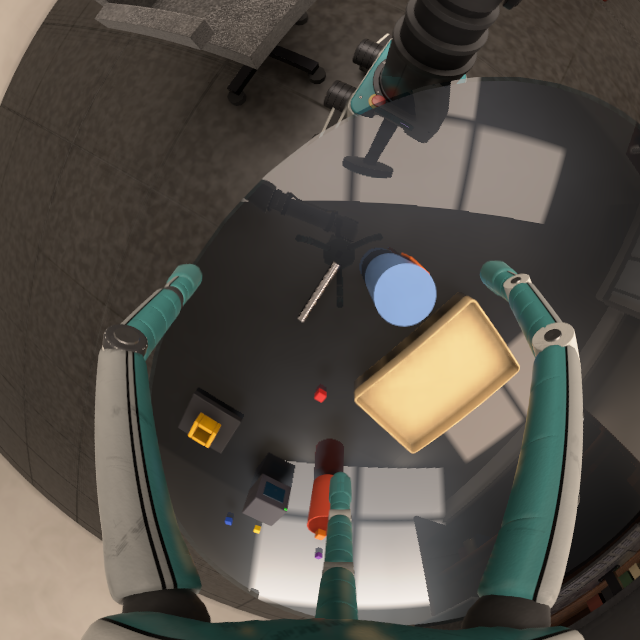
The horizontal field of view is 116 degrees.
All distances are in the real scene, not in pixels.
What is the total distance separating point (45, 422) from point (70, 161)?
1757 millimetres

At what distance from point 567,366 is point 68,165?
5.919ft

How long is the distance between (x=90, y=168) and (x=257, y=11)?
1.087 meters

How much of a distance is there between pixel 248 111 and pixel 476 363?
1140 millimetres

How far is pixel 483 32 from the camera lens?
0.288m

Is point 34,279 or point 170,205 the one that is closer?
point 170,205

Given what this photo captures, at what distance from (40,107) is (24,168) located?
359mm

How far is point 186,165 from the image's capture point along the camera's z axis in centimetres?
106.2

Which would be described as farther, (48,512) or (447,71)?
(48,512)

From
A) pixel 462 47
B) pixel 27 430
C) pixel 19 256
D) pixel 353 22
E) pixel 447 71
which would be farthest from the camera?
pixel 27 430

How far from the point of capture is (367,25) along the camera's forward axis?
848mm

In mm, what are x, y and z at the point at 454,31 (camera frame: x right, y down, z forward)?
(196, -420, 290)

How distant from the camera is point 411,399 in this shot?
457 mm

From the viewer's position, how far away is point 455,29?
28.5 centimetres

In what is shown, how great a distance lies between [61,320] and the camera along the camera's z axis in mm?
1303

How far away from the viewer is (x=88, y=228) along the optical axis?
115.2cm

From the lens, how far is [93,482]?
169.0 centimetres

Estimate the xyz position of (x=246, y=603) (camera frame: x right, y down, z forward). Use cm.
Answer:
(-70.6, 272.2, 209.7)

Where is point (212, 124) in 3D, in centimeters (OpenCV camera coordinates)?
(-41.7, -75.8, 101.0)

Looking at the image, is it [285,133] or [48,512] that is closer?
[285,133]

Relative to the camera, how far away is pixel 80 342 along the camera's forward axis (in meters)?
1.331

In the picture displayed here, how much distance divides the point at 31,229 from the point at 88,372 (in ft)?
2.867

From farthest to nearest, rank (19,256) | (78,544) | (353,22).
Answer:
(78,544)
(19,256)
(353,22)
